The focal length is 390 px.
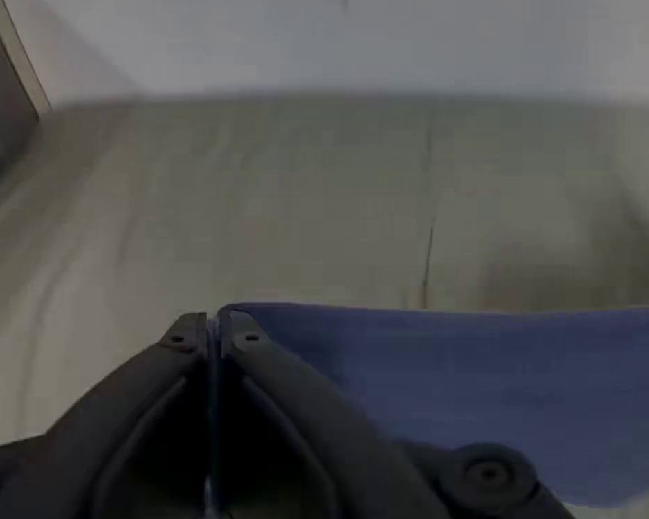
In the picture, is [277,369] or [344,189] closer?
[277,369]

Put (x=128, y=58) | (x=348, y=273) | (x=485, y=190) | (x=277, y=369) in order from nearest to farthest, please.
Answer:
(x=277, y=369) < (x=348, y=273) < (x=485, y=190) < (x=128, y=58)

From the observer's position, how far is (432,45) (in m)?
0.549

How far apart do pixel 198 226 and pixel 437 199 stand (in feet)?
0.911

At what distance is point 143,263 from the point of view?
395 millimetres

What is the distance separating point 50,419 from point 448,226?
44.1 cm

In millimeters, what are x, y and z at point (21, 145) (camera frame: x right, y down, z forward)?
(-520, -176, 519)

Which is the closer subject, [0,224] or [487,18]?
[0,224]

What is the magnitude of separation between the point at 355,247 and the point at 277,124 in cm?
23.4

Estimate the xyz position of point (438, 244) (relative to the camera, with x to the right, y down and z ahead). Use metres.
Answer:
(0.121, -0.011, 0.419)

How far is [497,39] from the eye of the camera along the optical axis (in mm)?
535

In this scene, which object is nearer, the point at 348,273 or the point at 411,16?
the point at 348,273

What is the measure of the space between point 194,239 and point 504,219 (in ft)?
1.153

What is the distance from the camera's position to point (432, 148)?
504mm

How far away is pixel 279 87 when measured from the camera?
1.953ft

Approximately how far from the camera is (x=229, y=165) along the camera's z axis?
48.4 centimetres

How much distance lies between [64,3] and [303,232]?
561 mm

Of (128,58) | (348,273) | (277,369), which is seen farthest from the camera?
(128,58)

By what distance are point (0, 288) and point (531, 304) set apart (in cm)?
58.1

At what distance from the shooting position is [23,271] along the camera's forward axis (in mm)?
377

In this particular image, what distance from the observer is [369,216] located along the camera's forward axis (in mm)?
440

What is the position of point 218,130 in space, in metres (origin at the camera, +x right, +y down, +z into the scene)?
(-0.149, -0.184, 0.527)

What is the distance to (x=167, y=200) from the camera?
0.448 metres
